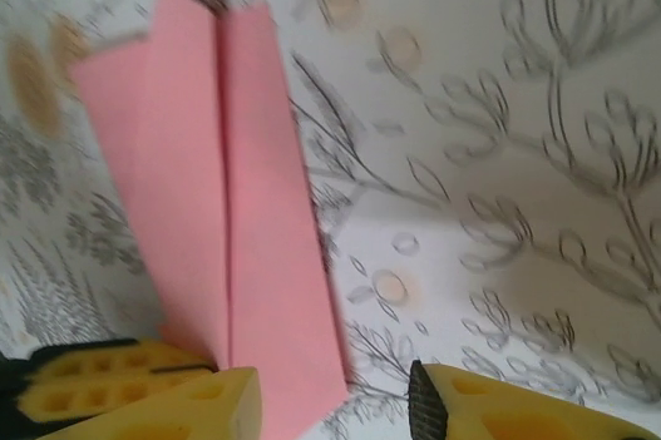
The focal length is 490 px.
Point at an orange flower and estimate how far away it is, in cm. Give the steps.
Position in the image: (31, 84)
Opposite edges: (15, 35), (49, 137)
Apparent size = √((49 − 15)² + (137 − 35)²) = 108 px
Actual size ≈ 4.2 cm
Depth = focal length × actual size ÷ apparent size = 490 × 4.2 ÷ 108 = 19.1 cm
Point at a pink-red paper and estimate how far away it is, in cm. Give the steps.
Position in the image: (187, 103)
Opposite edges: (157, 2), (308, 428)
Apparent size = √((308 − 157)² + (428 − 2)²) = 452 px
Actual size ≈ 13.6 cm
Depth = focal length × actual size ÷ apparent size = 490 × 13.6 ÷ 452 = 14.7 cm
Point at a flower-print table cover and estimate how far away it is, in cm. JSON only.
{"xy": [508, 68], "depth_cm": 8.3}
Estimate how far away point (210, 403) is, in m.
0.074
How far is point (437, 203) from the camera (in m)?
0.101
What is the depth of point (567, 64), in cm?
7.7
